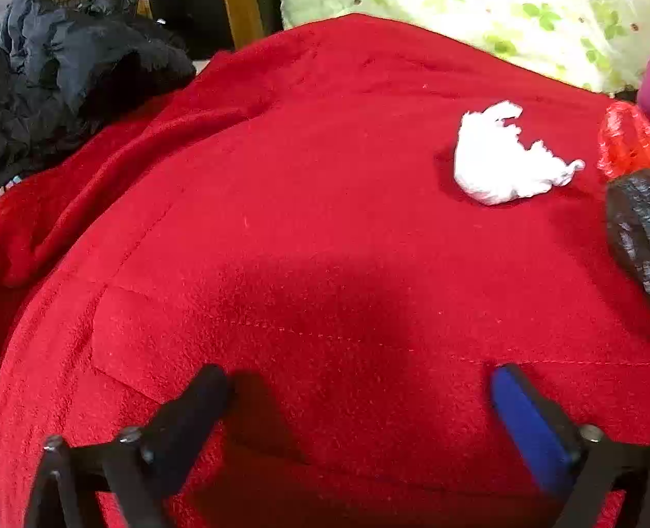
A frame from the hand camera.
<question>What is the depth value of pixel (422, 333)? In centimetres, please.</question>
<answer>11.5 cm</answer>
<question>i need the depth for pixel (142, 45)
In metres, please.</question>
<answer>0.341 m</answer>
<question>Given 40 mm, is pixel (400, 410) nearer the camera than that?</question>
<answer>Nope</answer>
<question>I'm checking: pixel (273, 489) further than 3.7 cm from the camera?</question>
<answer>Yep</answer>
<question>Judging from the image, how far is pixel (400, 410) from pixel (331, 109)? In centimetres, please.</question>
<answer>29.1 cm</answer>
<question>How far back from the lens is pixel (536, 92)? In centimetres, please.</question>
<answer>28.7 cm</answer>
